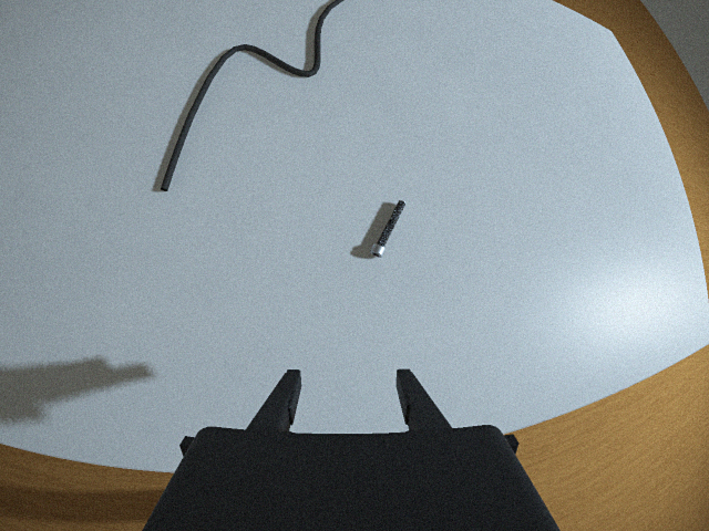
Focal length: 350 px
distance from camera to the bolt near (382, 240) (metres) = 0.233
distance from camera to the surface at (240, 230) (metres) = 0.223
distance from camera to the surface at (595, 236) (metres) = 0.287
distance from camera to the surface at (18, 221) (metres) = 0.186
